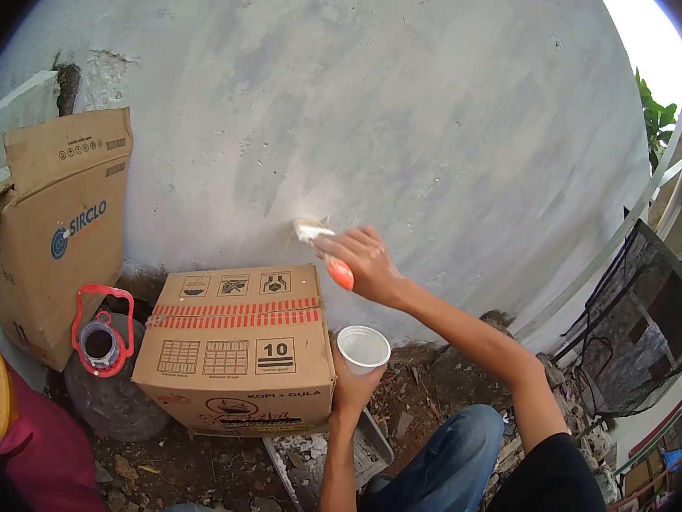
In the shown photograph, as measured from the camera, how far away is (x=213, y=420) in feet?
1.066

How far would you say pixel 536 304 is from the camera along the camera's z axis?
0.862m

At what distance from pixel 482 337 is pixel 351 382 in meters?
0.200

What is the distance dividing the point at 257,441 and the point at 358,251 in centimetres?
49.2

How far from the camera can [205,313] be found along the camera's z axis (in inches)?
13.64

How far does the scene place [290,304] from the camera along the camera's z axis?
0.369 metres

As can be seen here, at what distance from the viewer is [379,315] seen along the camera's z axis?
69.3cm

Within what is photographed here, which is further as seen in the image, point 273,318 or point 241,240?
point 241,240

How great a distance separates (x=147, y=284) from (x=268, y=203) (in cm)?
38.0

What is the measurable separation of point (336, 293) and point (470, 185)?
1.287 ft

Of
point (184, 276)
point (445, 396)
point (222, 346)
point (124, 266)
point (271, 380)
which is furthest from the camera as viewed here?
point (445, 396)

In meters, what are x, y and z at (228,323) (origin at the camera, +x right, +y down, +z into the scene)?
(-0.158, 0.093, 0.335)

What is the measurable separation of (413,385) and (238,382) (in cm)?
70.0

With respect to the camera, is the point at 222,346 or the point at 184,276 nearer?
the point at 222,346

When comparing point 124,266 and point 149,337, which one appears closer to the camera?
point 149,337

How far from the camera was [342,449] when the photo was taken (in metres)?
0.310

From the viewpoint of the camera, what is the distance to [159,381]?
0.808ft

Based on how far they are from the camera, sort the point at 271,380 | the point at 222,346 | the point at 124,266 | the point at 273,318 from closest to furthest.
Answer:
the point at 271,380 → the point at 222,346 → the point at 273,318 → the point at 124,266

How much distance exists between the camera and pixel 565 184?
1.614 feet

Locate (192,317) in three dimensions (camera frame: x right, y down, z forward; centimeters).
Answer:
(-22.1, 9.0, 33.7)

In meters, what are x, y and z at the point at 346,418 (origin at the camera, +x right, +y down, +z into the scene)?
(0.006, 0.244, 0.339)

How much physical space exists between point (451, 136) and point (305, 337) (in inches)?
15.77

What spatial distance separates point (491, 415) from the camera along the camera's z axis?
0.314 m
